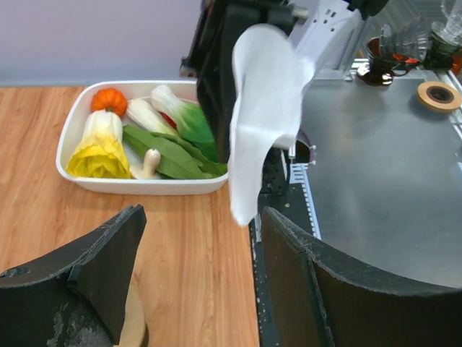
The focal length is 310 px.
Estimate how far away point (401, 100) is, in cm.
78.4
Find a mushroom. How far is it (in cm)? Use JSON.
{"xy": [141, 171], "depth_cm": 61.3}
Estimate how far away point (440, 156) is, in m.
0.688
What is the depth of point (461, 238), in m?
0.580
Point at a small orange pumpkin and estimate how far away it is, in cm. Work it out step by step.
Position in the image: (107, 100)
Opposite edges: (93, 98), (127, 104)
Apparent size = √((127 - 93)² + (104 - 98)²) = 35 px
Physical size ≈ 7.4 cm
Distance = focal length × physical size / apparent size = 310 × 7.4 / 35 = 65.5 cm
